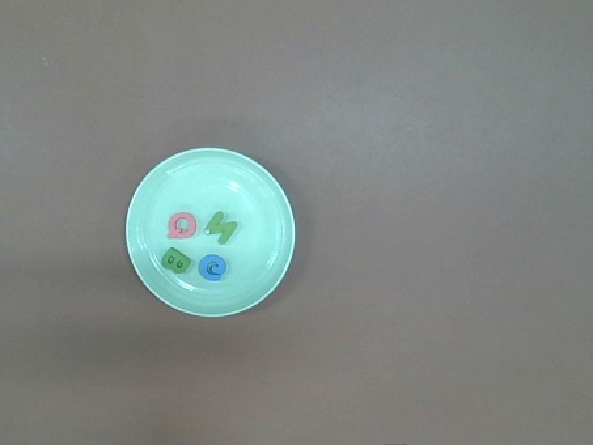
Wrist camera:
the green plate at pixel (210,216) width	19.6 cm
